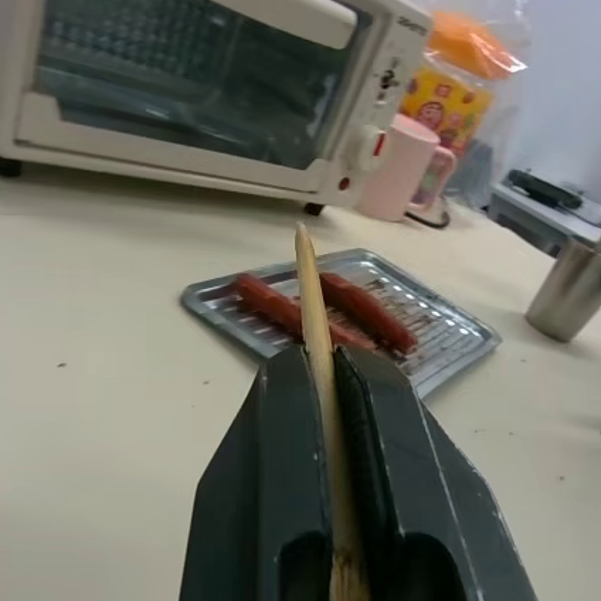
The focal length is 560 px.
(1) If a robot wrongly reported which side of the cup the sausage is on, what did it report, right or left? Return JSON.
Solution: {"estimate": "right"}
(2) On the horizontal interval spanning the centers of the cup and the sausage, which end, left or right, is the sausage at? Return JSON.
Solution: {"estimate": "left"}
